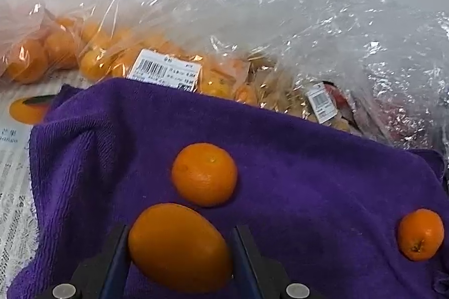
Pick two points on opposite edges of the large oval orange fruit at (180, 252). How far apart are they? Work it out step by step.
Real span ≈ 2.9 cm
Edge pixels: (162, 285), (201, 216)
Apparent span = sqrt((201 - 162)^2 + (285 - 216)^2) = 79 px
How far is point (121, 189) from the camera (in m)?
0.186
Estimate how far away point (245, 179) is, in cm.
21.9
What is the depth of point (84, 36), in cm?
26.3
